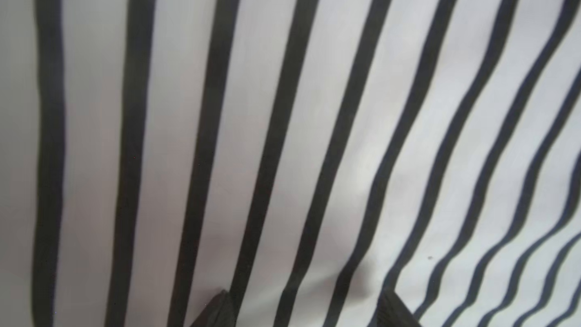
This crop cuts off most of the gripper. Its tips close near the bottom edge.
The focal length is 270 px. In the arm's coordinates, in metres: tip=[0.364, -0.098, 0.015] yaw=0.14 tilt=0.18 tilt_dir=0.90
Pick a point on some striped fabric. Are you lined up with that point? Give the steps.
Striped fabric: pixel (302, 114)
Going straight down, the gripper lands at: (295, 298)
Gap right in the picture ≈ 0.002 m
Gap up in the picture ≈ 0.063 m
Picture right, in the arm's axes = (cos(yaw), sin(yaw)) = (cos(0.14), sin(0.14)) = (0.990, 0.140)
Picture up, in the arm's axes = (-sin(yaw), cos(yaw)) = (-0.140, 0.990)
Move = gap right × picture right + gap up × picture up = 0.002 × (0.990, 0.140) + 0.063 × (-0.140, 0.990) = (-0.007, 0.063) m
New position = tip + move = (0.364, -0.098) + (-0.007, 0.063) = (0.357, -0.035) m
Distance to move = √((-0.007)² + 0.063²) = 0.063 m
Lined up (within 0.02 m)? 0.063 ≥ 0.02, so no
